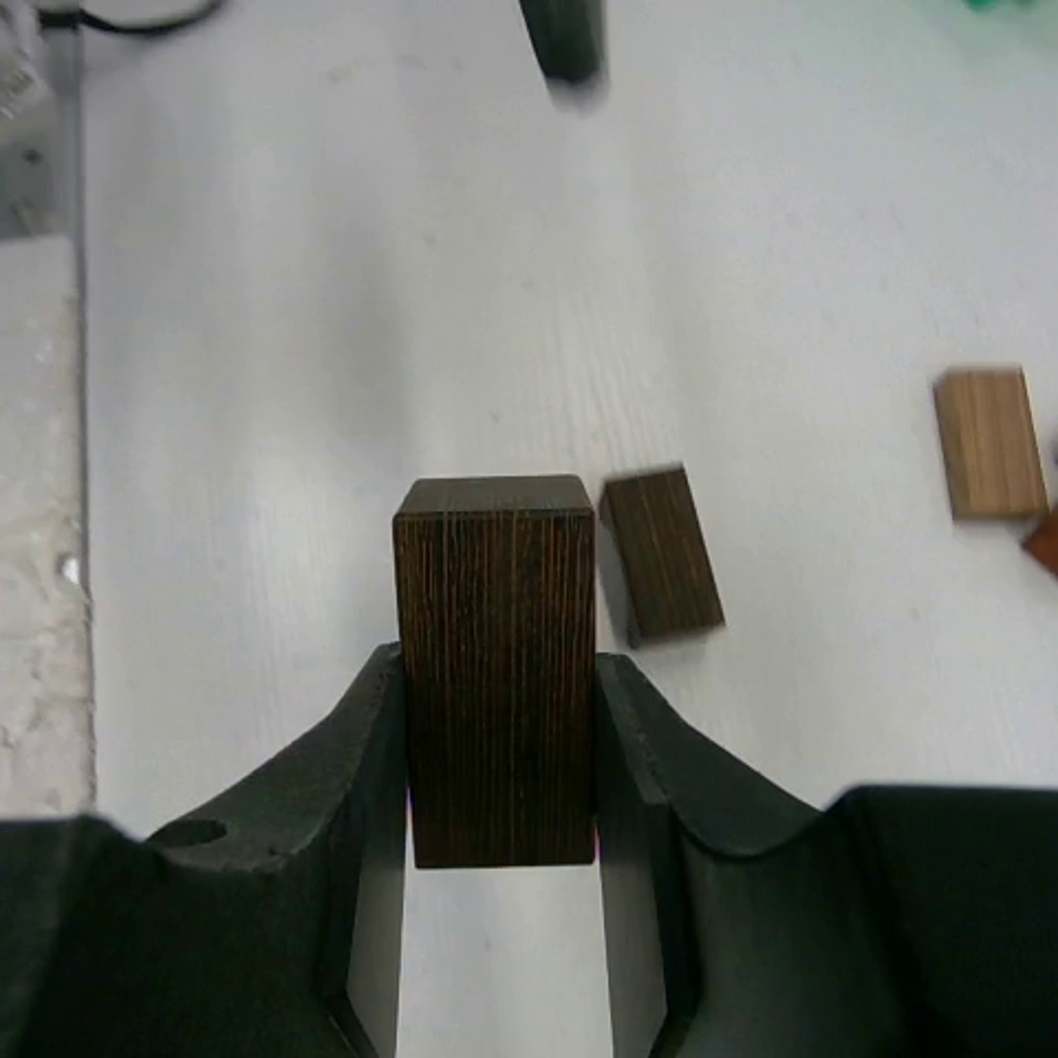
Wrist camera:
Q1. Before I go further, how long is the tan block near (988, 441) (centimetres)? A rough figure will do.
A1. That's around 6 centimetres.

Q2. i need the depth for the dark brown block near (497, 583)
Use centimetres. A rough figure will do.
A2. Looks like 13 centimetres.

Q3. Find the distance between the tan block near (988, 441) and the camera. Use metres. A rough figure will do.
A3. Around 0.33 metres.

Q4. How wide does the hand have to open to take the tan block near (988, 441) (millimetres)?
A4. Just about 35 millimetres.

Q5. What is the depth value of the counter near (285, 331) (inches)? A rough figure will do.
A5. The depth is 14 inches.

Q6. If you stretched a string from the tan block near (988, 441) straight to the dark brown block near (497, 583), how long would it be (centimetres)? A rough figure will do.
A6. Roughly 27 centimetres in a straight line.

